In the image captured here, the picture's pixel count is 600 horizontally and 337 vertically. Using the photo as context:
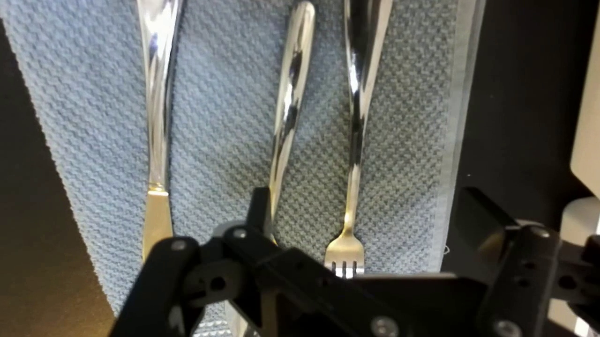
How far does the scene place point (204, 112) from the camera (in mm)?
171

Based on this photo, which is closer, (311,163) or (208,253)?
(208,253)

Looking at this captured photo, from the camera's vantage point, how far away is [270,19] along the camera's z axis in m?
0.16

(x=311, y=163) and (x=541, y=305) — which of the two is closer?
(x=541, y=305)

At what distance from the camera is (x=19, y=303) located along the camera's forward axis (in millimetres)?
217

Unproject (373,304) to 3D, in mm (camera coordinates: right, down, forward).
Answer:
(16, 30, 75)

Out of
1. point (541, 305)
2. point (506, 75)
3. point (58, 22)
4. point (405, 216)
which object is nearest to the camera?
point (541, 305)

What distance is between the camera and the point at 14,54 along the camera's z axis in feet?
0.53

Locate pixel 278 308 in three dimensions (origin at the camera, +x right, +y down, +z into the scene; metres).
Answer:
(-0.007, 0.040, 0.100)

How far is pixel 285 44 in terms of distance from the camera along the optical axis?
0.524ft

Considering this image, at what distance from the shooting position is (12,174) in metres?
0.19

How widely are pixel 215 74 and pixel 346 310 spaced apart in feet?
0.42

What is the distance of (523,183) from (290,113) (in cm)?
14.5

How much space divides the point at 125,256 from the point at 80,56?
11.2cm

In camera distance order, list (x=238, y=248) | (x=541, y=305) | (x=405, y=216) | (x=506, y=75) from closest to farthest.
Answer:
1. (x=541, y=305)
2. (x=238, y=248)
3. (x=506, y=75)
4. (x=405, y=216)

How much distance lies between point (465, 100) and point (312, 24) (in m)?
0.09

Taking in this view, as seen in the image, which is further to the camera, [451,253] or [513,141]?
[451,253]

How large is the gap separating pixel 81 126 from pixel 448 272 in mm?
231

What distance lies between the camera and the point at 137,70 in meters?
0.16

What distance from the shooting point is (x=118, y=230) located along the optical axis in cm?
19.3

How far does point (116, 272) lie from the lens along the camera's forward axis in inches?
8.06

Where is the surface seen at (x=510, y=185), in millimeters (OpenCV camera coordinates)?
(123, 10, 203)

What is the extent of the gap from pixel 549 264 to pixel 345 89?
4.38 inches
